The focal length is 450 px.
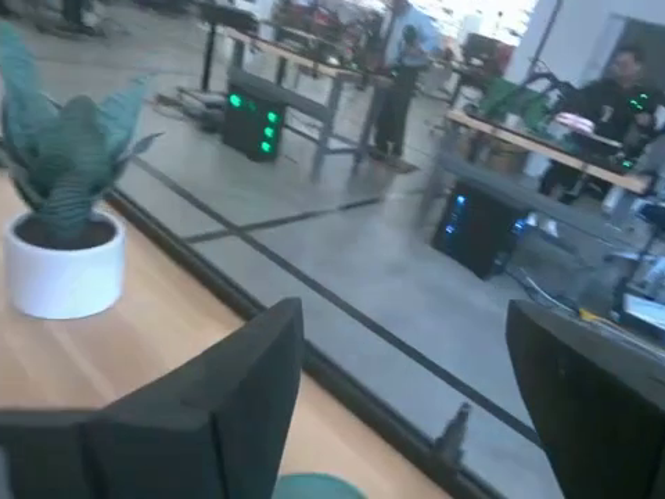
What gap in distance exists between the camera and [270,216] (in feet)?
8.99

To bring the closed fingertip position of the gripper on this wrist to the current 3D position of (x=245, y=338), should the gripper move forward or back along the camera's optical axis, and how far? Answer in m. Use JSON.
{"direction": "back", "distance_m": 0.024}

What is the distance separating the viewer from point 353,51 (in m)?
3.57

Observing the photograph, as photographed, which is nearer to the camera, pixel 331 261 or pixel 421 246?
pixel 331 261

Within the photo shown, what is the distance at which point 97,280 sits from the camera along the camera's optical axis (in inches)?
17.42

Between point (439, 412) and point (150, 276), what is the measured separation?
139.1cm

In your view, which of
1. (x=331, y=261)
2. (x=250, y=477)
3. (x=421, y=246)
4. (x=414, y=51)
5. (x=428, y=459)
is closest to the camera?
(x=250, y=477)

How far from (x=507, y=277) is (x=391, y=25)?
2.19 m

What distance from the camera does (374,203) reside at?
134.05 inches

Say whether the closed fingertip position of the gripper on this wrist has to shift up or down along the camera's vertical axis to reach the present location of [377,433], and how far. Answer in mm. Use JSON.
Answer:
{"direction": "down", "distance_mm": 142}

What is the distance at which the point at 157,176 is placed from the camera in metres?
2.85

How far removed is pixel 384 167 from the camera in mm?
4261

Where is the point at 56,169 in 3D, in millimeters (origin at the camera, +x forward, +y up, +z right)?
(389, 67, -233)

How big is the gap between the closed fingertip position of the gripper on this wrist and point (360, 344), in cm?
180.4

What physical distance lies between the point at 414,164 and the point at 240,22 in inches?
77.64

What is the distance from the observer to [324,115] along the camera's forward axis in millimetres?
3410

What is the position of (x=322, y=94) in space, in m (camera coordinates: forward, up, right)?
(3.554, 1.222, -0.077)

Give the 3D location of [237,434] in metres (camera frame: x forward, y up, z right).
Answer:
(0.072, -0.030, -0.015)

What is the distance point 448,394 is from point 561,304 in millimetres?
1255

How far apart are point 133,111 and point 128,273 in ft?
0.60

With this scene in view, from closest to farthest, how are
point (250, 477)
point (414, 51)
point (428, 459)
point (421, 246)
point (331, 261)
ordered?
point (250, 477), point (428, 459), point (331, 261), point (421, 246), point (414, 51)

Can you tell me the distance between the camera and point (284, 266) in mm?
2277

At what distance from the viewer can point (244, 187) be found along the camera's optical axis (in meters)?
3.03

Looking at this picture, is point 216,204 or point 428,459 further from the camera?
point 216,204

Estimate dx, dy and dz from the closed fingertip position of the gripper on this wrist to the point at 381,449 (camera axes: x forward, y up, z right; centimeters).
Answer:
(26.9, -15.1, 2.6)

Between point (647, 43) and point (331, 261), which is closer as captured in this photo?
point (331, 261)

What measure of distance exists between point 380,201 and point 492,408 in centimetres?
202.8
